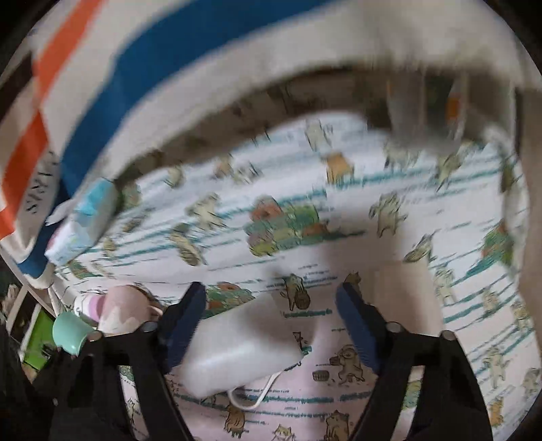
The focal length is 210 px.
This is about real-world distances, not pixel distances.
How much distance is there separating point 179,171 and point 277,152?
5.27 inches

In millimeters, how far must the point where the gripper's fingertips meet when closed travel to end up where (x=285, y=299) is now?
126

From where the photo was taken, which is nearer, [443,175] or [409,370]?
[409,370]

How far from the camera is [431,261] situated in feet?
0.635

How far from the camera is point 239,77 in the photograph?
136 mm

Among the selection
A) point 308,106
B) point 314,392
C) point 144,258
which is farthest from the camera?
point 308,106

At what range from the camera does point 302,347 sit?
0.648 ft

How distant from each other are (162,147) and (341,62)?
28.7 centimetres

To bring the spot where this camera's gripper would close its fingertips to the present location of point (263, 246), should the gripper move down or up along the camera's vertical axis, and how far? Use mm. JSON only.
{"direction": "up", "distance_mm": 20}

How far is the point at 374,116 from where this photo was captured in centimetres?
19.6

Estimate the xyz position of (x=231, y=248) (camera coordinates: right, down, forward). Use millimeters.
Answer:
(-38, 19, 198)

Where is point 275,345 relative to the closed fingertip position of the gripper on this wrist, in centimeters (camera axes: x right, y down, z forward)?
(0.3, 5.7, 1.9)

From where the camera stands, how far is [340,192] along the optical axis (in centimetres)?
15.7

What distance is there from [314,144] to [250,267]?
14.5cm

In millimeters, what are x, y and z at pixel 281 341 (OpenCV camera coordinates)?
(9, 90, 150)

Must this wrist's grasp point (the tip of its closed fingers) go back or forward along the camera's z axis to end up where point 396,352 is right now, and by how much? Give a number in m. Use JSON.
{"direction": "back", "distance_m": 0.075}

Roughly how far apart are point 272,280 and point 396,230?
146mm

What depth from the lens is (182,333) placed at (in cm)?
8.2

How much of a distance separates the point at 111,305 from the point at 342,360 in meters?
0.309

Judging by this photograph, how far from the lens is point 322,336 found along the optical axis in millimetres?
200

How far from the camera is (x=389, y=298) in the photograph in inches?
5.91

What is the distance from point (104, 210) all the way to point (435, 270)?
47.4 centimetres

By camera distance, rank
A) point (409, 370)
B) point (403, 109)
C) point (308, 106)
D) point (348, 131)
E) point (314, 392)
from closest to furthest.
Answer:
1. point (409, 370)
2. point (403, 109)
3. point (314, 392)
4. point (348, 131)
5. point (308, 106)

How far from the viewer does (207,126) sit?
26.8 centimetres

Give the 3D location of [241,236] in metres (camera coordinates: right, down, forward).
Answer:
(-0.026, 0.007, 0.188)

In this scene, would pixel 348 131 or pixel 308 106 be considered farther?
pixel 308 106
